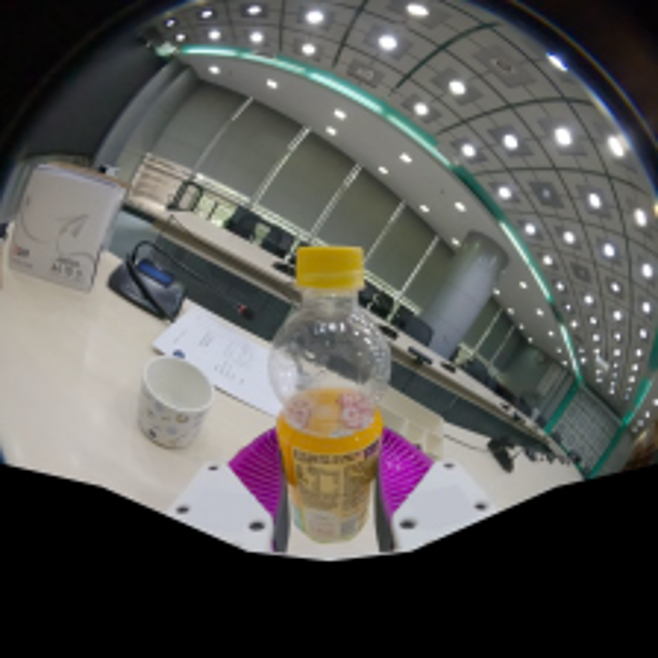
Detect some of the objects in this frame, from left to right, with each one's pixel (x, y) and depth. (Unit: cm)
1. black conference microphone: [148, 268], 48.6 cm
2. white cup: [177, 395], 30.6 cm
3. white paper sheet: [230, 359], 49.3 cm
4. black office chair: [242, 221], 386.7 cm
5. black office chair: [277, 242], 442.6 cm
6. black office chair: [383, 304], 575.4 cm
7. black office chair: [415, 327], 348.4 cm
8. black office chair: [474, 368], 362.6 cm

